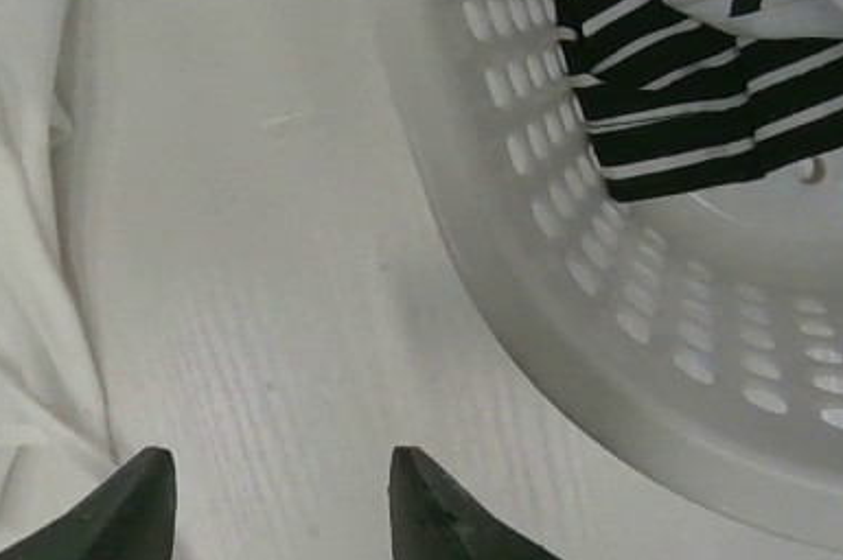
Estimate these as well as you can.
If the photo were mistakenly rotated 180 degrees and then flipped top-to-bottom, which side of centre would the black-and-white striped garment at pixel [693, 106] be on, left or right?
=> left
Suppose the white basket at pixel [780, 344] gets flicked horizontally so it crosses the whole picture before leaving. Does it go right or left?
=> left
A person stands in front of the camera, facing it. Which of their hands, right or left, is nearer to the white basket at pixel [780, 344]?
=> left
